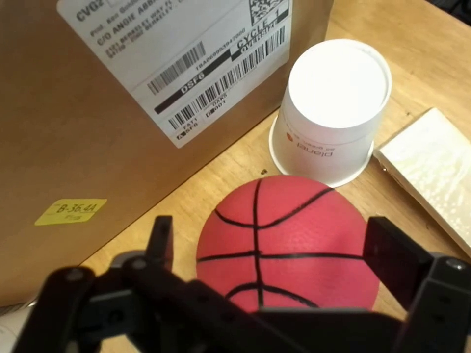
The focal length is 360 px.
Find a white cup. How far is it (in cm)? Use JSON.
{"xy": [326, 123], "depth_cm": 21.4}
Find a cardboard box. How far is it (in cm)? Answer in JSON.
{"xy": [25, 140], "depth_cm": 15.0}
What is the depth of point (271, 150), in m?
0.314
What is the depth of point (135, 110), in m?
0.184
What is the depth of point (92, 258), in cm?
33.5
